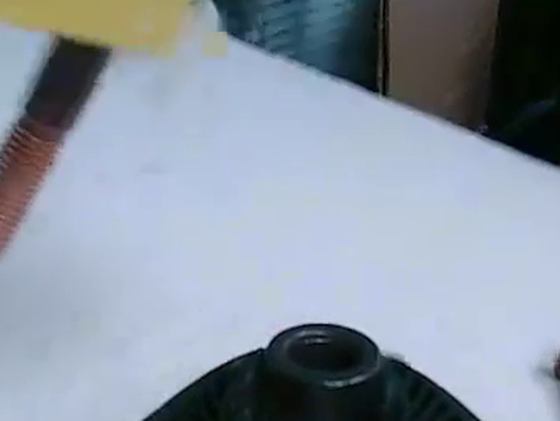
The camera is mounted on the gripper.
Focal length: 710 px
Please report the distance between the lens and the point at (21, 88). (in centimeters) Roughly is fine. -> 52 cm
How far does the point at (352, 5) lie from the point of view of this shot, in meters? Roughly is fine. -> 1.21 m
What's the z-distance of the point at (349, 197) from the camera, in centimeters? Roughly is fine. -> 43 cm
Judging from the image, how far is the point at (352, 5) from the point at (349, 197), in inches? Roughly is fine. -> 34 in
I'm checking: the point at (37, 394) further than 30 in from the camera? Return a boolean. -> false
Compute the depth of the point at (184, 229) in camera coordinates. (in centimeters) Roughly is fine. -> 38 cm
